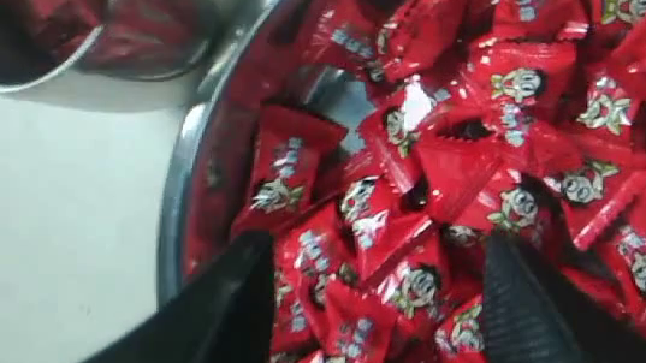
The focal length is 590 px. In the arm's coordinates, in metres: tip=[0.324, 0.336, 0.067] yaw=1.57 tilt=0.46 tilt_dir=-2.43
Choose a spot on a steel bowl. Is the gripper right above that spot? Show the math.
Steel bowl: pixel (212, 154)
Going straight down, the gripper lands at: (436, 220)
Error right in the image ≈ -0.068 m
Error up in the image ≈ 0.018 m
Image right, in the arm's axes = (cos(yaw), sin(yaw)) = (cos(1.57), sin(1.57)) = (0.001, 1.000)
Image up, in the arm's axes = (-sin(yaw), cos(yaw)) = (-1.000, 0.001)
Move = error right × image right + error up × image up = -0.068 × (0.001, 1.000) + 0.018 × (-1.000, 0.001) = (-0.018, -0.068) m
Goal = tip + move = (0.324, 0.336) + (-0.018, -0.068) = (0.306, 0.268) m
Length of the move = √((-0.018)² + (-0.068)²) = 0.070 m
Lined up (within 0.02 m)? 0.070 ≥ 0.02, so no
